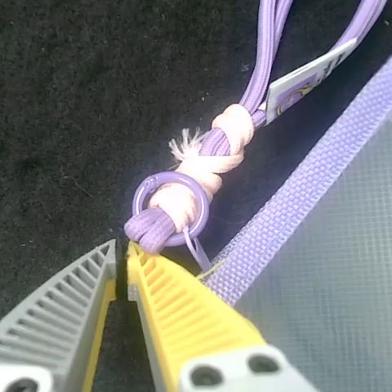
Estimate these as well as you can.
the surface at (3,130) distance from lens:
139 millimetres
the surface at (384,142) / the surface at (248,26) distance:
68 millimetres
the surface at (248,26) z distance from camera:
147 millimetres
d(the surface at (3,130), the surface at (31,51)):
34 millimetres
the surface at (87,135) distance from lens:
141 millimetres
